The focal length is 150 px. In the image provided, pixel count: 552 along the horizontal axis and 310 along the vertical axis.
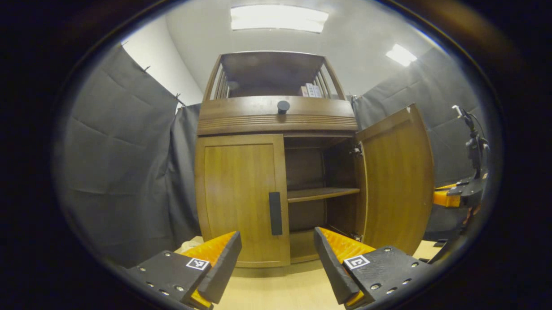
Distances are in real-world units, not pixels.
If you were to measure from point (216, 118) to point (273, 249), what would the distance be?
0.57m

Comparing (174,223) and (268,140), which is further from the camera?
(174,223)

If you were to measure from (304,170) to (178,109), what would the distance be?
1.53 metres

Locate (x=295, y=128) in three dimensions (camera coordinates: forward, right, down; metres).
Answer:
(0.488, 0.070, -0.104)

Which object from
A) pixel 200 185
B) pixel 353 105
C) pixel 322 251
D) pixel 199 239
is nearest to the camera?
pixel 322 251

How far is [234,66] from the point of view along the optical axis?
717 mm

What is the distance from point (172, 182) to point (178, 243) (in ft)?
2.21

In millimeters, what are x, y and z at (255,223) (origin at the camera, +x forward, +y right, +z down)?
(420, -66, 256)

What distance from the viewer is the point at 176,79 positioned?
4.891ft

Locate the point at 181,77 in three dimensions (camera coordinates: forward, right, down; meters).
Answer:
(1.646, -1.515, -1.458)

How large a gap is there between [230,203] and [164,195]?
1000 millimetres

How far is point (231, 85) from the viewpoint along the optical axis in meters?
0.89

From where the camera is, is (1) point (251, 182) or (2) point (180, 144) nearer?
(1) point (251, 182)

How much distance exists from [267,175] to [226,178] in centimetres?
13.3

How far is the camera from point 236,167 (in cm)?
44.7

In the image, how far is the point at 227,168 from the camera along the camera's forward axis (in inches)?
17.41

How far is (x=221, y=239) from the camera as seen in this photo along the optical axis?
119mm

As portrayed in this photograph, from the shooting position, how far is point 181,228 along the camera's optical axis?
926 millimetres

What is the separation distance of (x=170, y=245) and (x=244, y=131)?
128.3 cm

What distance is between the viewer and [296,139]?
544mm

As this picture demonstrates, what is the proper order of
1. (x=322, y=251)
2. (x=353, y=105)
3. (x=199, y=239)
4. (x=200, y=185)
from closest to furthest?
(x=322, y=251), (x=200, y=185), (x=199, y=239), (x=353, y=105)

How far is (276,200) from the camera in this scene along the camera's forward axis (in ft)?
1.41

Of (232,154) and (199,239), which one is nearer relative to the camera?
(232,154)
